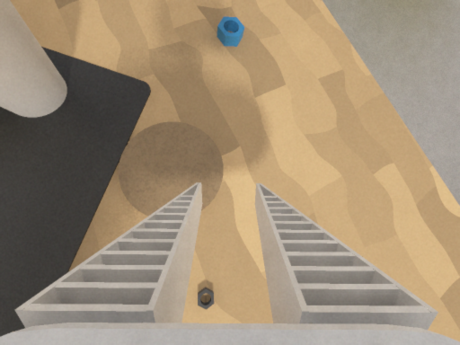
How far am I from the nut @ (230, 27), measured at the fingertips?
8.0 in.
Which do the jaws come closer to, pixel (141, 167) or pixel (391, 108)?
Pixel (141, 167).
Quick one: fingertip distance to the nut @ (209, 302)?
3.8 in.
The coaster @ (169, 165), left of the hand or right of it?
Left.
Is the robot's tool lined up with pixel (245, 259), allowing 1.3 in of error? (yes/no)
No.
